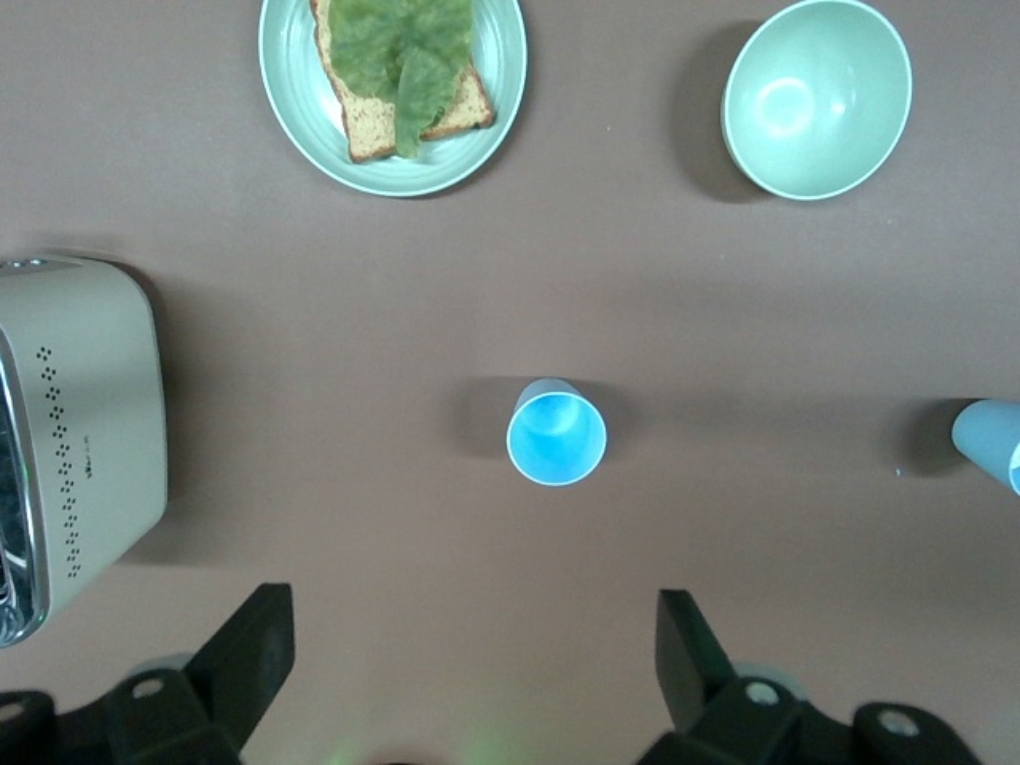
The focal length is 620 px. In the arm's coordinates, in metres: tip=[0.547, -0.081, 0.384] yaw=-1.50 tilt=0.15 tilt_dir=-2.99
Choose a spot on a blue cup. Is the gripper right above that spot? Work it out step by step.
Blue cup: pixel (553, 431)
Spot straight below the gripper: (497, 354)
Gap right in the picture ~ 0.048 m
Gap up in the picture ~ -0.068 m
Picture right, in the arm's axes = (cos(yaw), sin(yaw)) = (cos(-1.50), sin(-1.50)) = (0.071, -0.997)
Picture up, in the arm's axes = (-sin(yaw), cos(yaw)) = (0.997, 0.071)
Move = gap right * picture right + gap up * picture up = 0.048 * (0.071, -0.997) + (-0.068) * (0.997, 0.071) = (-0.064, -0.053) m
New position = tip + move = (0.547, -0.081) + (-0.064, -0.053) = (0.483, -0.134) m
Distance to move = sqrt((-0.064)**2 + (-0.053)**2) = 0.083 m
Lined up (within 0.02 m)? 0.083 >= 0.02, so no
